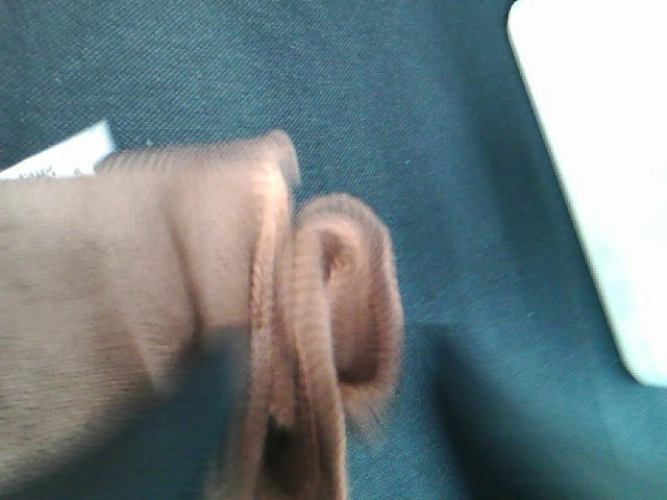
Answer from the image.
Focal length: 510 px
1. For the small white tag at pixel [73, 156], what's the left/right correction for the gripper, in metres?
left: 0.097 m
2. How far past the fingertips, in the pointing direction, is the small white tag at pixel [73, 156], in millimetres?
~94 mm
